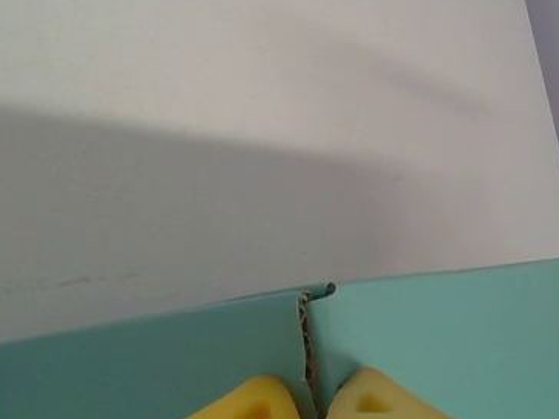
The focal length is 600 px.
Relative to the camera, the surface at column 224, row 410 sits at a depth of 8 cm.
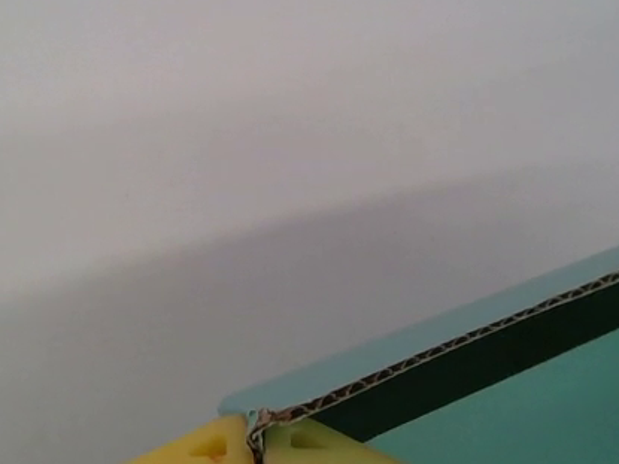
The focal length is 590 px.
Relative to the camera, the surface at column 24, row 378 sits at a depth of 20 cm.
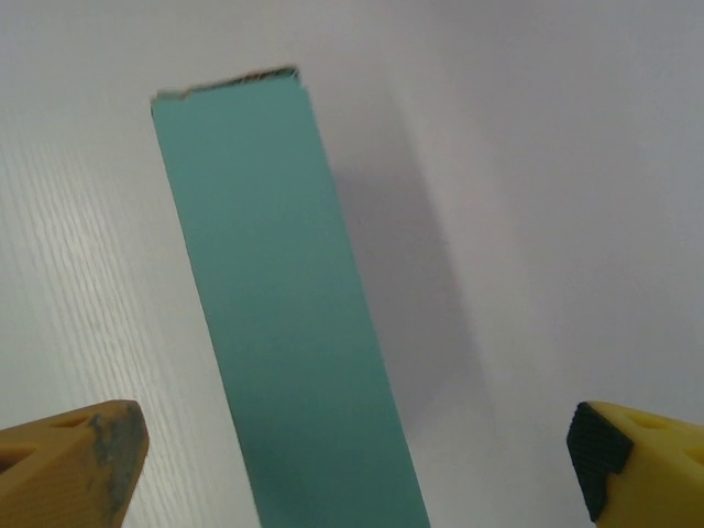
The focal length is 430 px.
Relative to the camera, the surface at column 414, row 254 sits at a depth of 22 cm.
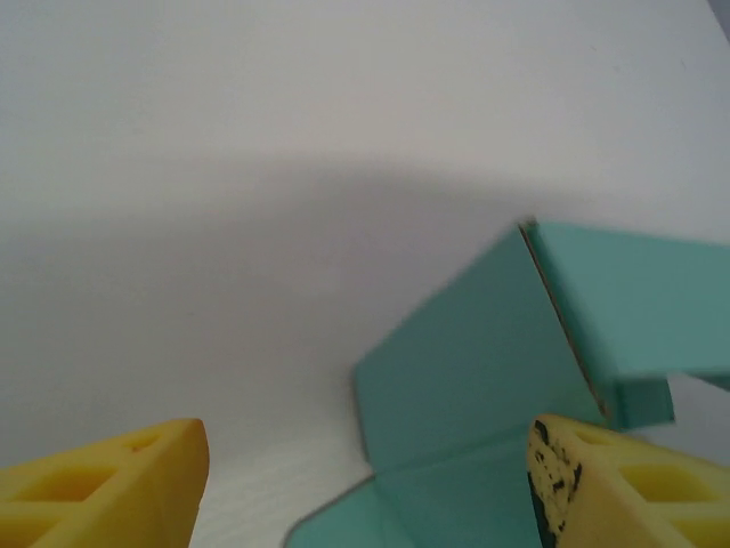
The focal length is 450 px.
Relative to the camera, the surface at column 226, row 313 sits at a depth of 16 cm.
